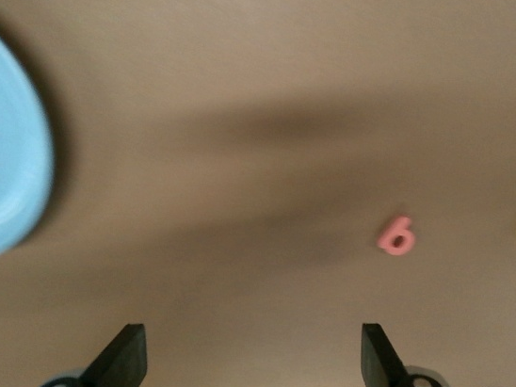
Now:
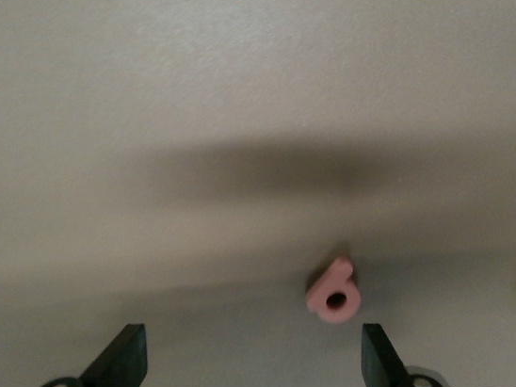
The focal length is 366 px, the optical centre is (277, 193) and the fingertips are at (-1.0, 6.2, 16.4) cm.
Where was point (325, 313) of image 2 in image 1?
[390, 248]
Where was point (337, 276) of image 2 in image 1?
[399, 226]
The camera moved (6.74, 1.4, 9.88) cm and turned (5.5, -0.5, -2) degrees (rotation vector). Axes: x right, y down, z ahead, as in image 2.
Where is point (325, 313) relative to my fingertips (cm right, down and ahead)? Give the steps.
Same point in image 1: (390, 248)
Lens distortion: small
Without the rotation = (390, 248) rotated by (-5.5, 0.5, 2) degrees = (393, 289)
Disparity in x = 393 - 325 = 68 px
Pixels from centre = 393 - 277 = 116 px
Depth = (focal length · move right - pixels from centre · move ahead) / disparity = (366 · 6.74 - 116 · 9.88) / 68 = (2466.84 - 1146.08) / 68 = 1320.76 / 68 = 19.4 cm
Right of the camera = (x - centre x) · depth / focal length = (325 - 277) · 19.4 / 366 = 2.5 cm
Down from the camera = (y - centre y) · depth / focal length = (313 - 193) · 19.4 / 366 = 6.4 cm
From the fingertips = (right, down, depth) - fingertips = (2.5, 6.4, 19.4) - (-1.0, 6.2, 16.4) = (3.5, 0.2, 3.0) cm
Between the fingers? no
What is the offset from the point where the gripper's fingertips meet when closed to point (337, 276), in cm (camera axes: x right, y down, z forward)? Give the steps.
Same point in image 1: (399, 226)
Lens distortion: small
Without the rotation = (399, 226) rotated by (-5.5, 0.5, 2) degrees = (402, 266)
Disparity in x = 402 - 337 = 65 px
Pixels from centre = 402 - 277 = 125 px
Depth = (focal length · move right - pixels from centre · move ahead) / disparity = (366 · 6.74 - 125 · 9.88) / 65 = (2466.84 - 1235) / 65 = 1231.84 / 65 = 19.0 cm
Right of the camera = (x - centre x) · depth / focal length = (337 - 277) · 19.0 / 366 = 3.1 cm
Down from the camera = (y - centre y) · depth / focal length = (276 - 193) · 19.0 / 366 = 4.3 cm
From the fingertips = (right, down, depth) - fingertips = (3.1, 4.3, 19.0) - (-1.0, 6.2, 16.4) = (4.1, -1.9, 2.6) cm
Between the fingers? no
